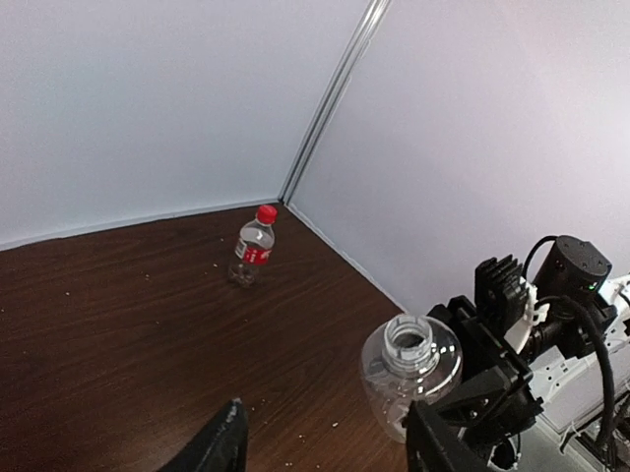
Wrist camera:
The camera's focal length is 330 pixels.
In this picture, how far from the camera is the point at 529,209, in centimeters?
I'd estimate 59.5 centimeters.
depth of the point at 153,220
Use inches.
Around 24.5 inches.
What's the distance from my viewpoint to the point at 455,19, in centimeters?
Roughly 59.2 centimeters from the viewpoint.
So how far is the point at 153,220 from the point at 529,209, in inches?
It comes to 30.7 inches.
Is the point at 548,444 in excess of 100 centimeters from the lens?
nope
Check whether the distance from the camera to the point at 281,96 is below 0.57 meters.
nope
